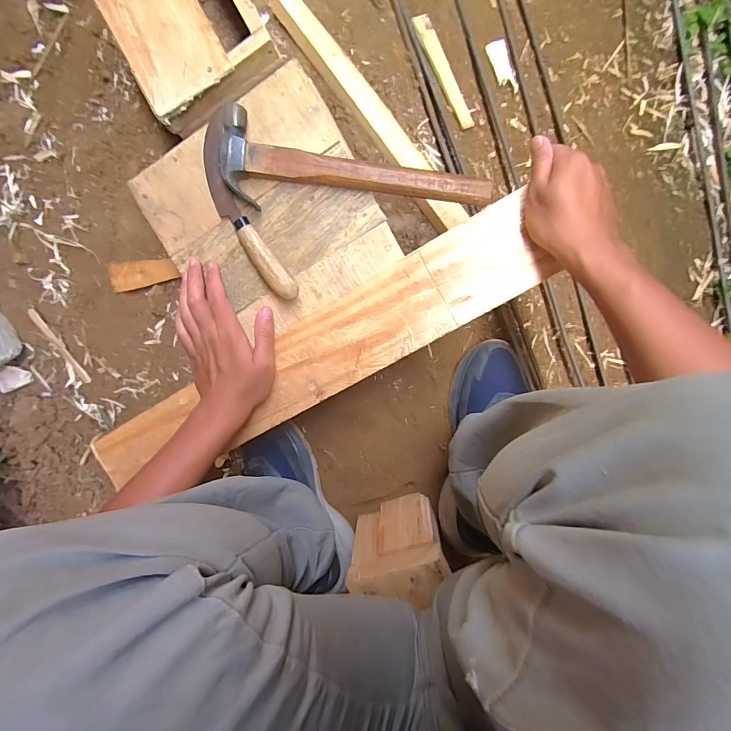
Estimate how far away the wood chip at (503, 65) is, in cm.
52.0
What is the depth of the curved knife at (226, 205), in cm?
39.6
